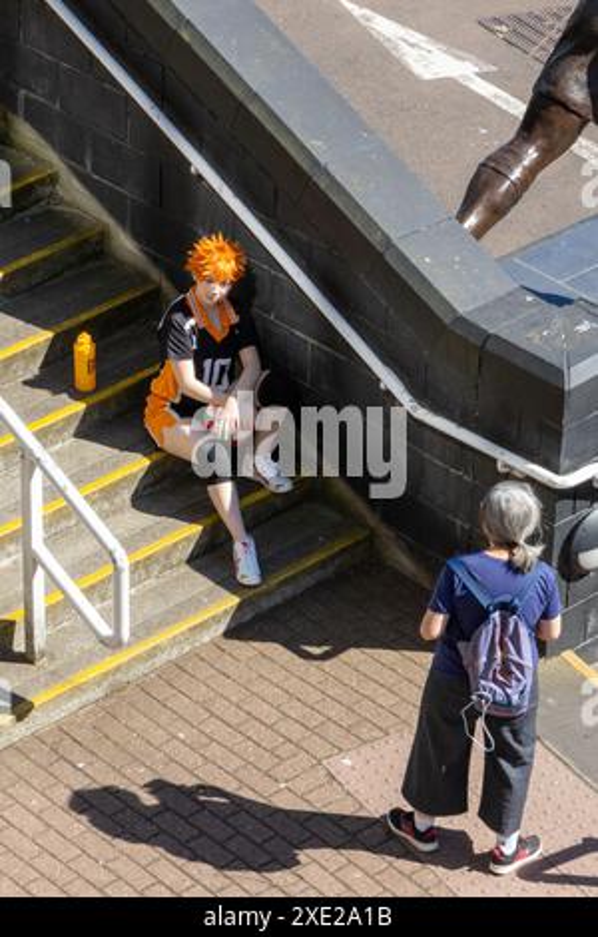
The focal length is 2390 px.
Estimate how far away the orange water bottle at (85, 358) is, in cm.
1153.1
